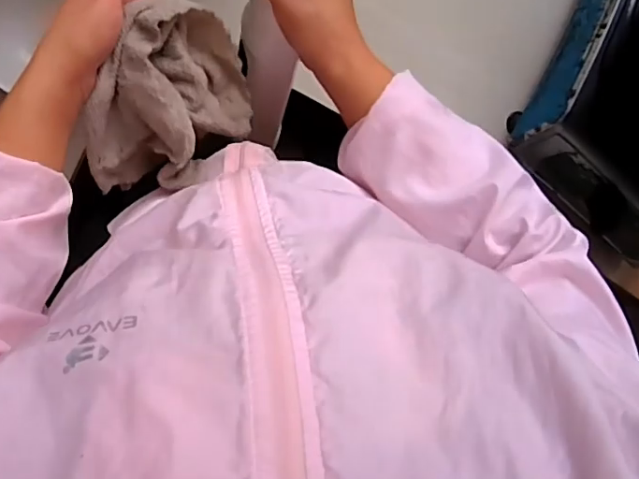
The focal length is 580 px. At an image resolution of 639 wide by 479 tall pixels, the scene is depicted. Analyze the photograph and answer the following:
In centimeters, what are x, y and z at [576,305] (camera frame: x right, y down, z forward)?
(15.6, 4.3, 32.0)

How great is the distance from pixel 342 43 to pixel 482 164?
0.400 ft

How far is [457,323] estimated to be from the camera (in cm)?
23.8

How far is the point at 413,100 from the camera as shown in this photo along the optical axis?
37.3cm

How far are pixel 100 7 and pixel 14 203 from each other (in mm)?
133

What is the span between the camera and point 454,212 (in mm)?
357

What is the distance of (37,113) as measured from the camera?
305mm

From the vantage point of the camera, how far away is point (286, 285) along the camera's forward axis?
0.248m

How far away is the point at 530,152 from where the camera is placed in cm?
58.8

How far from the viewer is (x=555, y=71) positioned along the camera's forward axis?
1.897 feet

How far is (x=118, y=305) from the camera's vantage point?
0.754ft

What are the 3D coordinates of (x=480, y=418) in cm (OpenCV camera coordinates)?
(6.6, 7.1, 21.5)

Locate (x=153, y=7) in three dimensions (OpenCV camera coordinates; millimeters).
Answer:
(-102, -147, 331)

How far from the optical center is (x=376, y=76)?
0.366m
